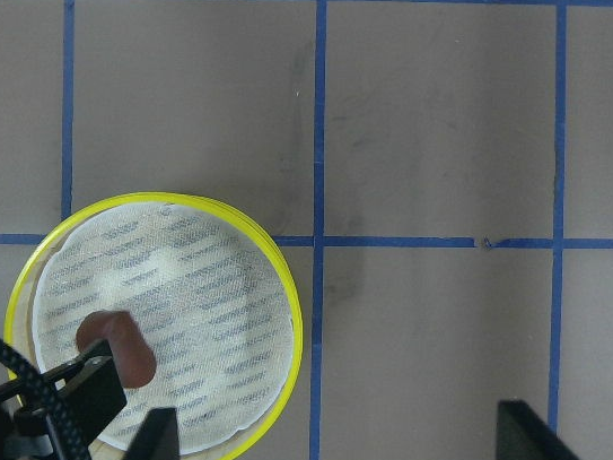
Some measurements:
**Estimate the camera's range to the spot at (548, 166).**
Estimated at 52.0 centimeters.

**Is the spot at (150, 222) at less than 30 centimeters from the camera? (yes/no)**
No

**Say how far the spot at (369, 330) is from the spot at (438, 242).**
About 11.1 centimeters.

